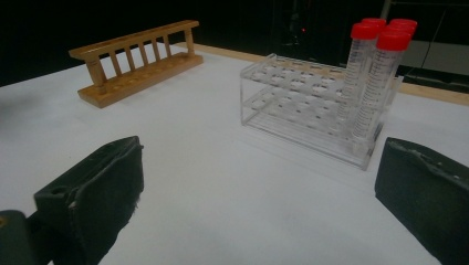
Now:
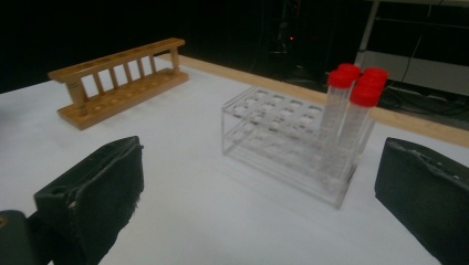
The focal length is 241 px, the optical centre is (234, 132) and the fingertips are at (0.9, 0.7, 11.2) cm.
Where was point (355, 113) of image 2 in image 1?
[383, 60]
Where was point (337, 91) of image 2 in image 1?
[363, 42]
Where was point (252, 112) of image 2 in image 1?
[272, 76]
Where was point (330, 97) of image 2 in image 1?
[354, 51]
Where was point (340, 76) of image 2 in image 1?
[364, 26]
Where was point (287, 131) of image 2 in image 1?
[308, 91]
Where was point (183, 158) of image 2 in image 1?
[201, 129]
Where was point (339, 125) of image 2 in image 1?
[364, 80]
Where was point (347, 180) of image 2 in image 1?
[374, 140]
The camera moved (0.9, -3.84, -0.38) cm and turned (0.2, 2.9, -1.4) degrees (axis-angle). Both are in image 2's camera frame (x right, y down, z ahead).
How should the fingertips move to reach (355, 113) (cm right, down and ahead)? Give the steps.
In image 1: (383, 60)
Lens distortion: small
With the camera's turn undone = (383, 60) rotated by (-0.2, -2.9, 1.4) degrees = (368, 66)
Parallax in y = 66 - 113 = -47 px
Pixels from centre = 66 - 132 = -66 px
Depth = (focal length * move down - pixels from centre * move ahead) / parallax = (241 * (-3.84) - (-66) * (-0.38)) / (-47) = (-925.44 - 25.08) / (-47) = -950.52 / (-47) = 20.2 cm
Right of the camera ≈ 10.3 cm
Down from the camera ≈ -1.6 cm
From the fingertips = (right, down, depth) - fingertips = (10.3, -1.6, 20.2) - (0.9, 0.7, 11.2) = (9.4, -2.3, 9.0) cm
Is that point where the fingertips would close? no
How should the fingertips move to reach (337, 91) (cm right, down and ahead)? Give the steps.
In image 1: (363, 42)
Lens distortion: small
With the camera's turn undone = (363, 42) rotated by (-0.2, -2.9, 1.4) degrees = (350, 48)
Parallax in y = 48 - 91 = -43 px
Pixels from centre = 48 - 132 = -84 px
Depth = (focal length * move down - pixels from centre * move ahead) / parallax = (241 * (-3.84) - (-84) * (-0.38)) / (-43) = (-925.44 - 31.92) / (-43) = -957.36 / (-43) = 22.3 cm
Right of the camera ≈ 9.7 cm
Down from the camera ≈ -3.8 cm
From the fingertips = (right, down, depth) - fingertips = (9.7, -3.8, 22.3) - (0.9, 0.7, 11.2) = (8.8, -4.5, 11.1) cm
Is that point where the fingertips would close? no
